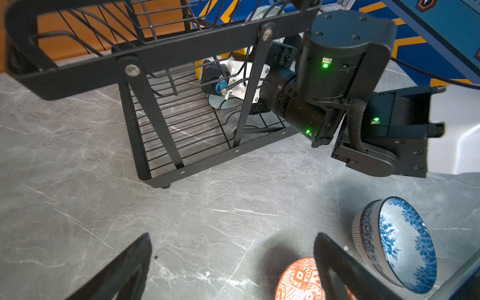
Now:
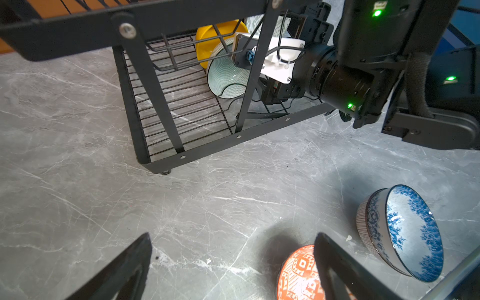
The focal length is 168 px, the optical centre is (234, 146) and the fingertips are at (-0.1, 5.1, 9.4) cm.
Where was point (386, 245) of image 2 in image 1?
[380, 257]
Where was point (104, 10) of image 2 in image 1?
[112, 55]
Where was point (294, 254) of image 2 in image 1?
[291, 266]
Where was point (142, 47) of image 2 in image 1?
[144, 83]
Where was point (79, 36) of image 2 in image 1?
[88, 79]
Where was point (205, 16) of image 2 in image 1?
[202, 52]
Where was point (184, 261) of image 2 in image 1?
[183, 275]
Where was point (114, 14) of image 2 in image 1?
[121, 58]
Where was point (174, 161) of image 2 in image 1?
[174, 176]
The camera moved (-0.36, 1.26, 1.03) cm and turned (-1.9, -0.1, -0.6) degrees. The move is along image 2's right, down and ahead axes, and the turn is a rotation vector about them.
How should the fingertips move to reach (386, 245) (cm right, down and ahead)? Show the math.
In image 1: (380, 257)
Lens distortion: small, but non-square pixels can throw off triangulation
Depth by eye: about 22.4 cm
Right of the camera: about 20.3 cm
Down from the camera: about 12.3 cm
From the fingertips = (right, down, depth) - fingertips = (20.3, 12.3, 22.4) - (-0.1, 5.1, 9.4) = (20.4, 7.2, 13.0) cm
Between the fingers? no
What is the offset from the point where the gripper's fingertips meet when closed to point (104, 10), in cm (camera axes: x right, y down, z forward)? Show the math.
In image 1: (112, 55)
Lens distortion: small
With the camera's turn undone = (112, 55) rotated by (1.9, 0.1, 0.6) degrees = (111, 46)
Disparity in y = 46 - 10 = 36 px
Pixels from centre = 46 - 146 = -100 px
Depth = (focal length * move down - pixels from centre * move ahead) / disparity = (168 * 1.26 - (-100) * 1.03) / 36 = (211.68 - (-103)) / 36 = 314.68 / 36 = 8.7 cm
Right of the camera: about -6.7 cm
Down from the camera: about -6.6 cm
From the fingertips = (right, down, depth) - fingertips = (-6.7, -6.6, 8.7) - (-0.1, 5.1, 9.4) = (-6.6, -11.7, -0.7) cm
Between the fingers? no
